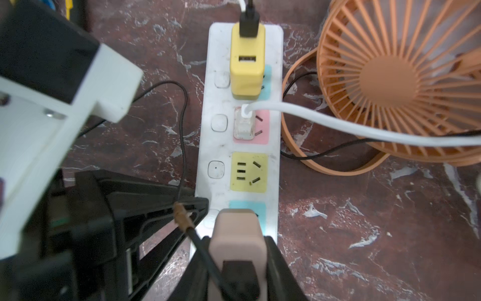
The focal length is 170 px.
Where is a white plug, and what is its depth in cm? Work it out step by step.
Pixel: (244, 119)
Opposite edges: (234, 121), (255, 122)
Span in pixels = sqrt((255 - 234)**2 + (122 - 121)**2) = 21 px
True span ~ 2.0 cm
Depth = focal length * true span / span in pixels = 170 * 2.0 / 21 = 16.2 cm
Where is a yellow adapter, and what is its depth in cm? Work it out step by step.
Pixel: (248, 48)
Opposite edges: (230, 60), (264, 61)
Span in pixels = sqrt((264 - 230)**2 + (61 - 60)**2) = 34 px
True span ~ 2.5 cm
Depth = focal length * true span / span in pixels = 170 * 2.5 / 34 = 12.5 cm
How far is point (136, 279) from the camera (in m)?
0.10
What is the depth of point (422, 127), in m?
0.12
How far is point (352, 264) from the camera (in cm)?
18.1
